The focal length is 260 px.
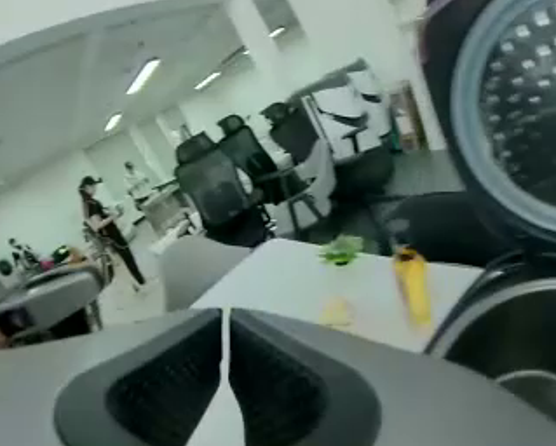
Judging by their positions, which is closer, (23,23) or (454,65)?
(454,65)

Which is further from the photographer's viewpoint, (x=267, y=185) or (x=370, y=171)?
(x=267, y=185)

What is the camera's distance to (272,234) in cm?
170.4

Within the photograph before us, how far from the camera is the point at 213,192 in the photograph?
195.3 cm

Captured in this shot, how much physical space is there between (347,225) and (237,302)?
153.4 cm

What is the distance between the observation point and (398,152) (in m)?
2.745

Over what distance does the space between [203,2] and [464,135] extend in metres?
2.919

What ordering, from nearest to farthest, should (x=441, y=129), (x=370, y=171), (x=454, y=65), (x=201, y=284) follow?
(x=454, y=65) < (x=441, y=129) < (x=201, y=284) < (x=370, y=171)

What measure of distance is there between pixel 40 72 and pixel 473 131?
325.7cm

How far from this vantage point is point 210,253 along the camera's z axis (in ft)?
3.870

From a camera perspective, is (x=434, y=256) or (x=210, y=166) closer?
(x=434, y=256)

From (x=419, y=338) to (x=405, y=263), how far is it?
0.147m

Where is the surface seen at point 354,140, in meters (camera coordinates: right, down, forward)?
(0.626, -0.645, 2.025)

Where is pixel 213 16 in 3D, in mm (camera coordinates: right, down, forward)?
(-832, -2910, 2940)

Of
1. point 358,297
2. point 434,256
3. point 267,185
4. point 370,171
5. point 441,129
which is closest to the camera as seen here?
point 441,129

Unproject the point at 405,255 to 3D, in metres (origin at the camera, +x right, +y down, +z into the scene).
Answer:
(0.199, 0.053, 0.405)

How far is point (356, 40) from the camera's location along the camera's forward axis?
257.6cm

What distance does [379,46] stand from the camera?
2.472m

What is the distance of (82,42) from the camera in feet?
5.756

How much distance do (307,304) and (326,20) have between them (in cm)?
328.5

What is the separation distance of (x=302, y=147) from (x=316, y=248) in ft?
4.292

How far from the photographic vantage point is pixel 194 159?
187.8 cm

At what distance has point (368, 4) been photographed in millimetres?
2206
